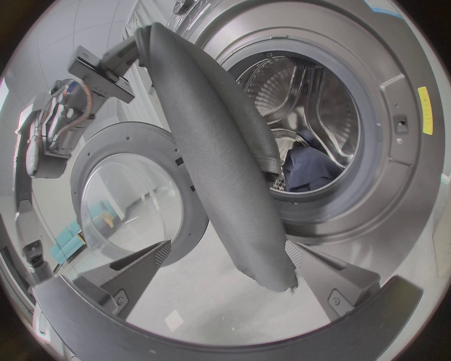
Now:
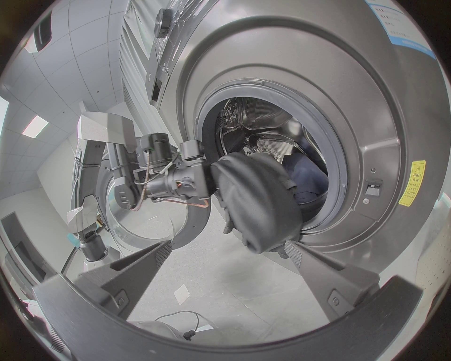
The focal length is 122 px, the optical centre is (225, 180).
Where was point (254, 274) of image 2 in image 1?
[265, 290]
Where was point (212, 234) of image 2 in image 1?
[209, 251]
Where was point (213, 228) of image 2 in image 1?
[209, 244]
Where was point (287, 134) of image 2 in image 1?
[288, 129]
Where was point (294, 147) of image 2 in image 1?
[295, 141]
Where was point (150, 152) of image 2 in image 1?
moved
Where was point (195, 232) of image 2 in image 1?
[190, 243]
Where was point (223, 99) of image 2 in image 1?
[242, 58]
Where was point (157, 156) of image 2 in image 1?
moved
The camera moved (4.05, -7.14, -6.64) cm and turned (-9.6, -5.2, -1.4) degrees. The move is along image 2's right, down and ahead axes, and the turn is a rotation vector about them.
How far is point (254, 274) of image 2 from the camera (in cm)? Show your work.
In image 1: (265, 290)
Lens distortion: too large to triangulate
Depth by eye ≈ 45.1 cm
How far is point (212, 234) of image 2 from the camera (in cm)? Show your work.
In image 1: (209, 251)
Lens distortion: too large to triangulate
Depth by eye ≈ 76.7 cm
